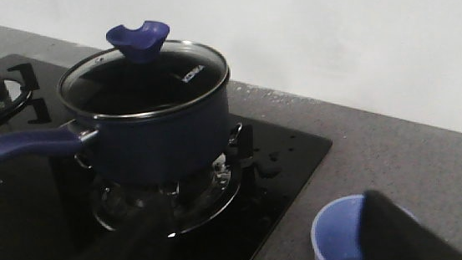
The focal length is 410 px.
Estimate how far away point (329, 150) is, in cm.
55.6
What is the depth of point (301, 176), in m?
0.507
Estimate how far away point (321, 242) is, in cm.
32.2
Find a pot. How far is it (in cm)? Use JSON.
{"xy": [179, 135], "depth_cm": 39.3}
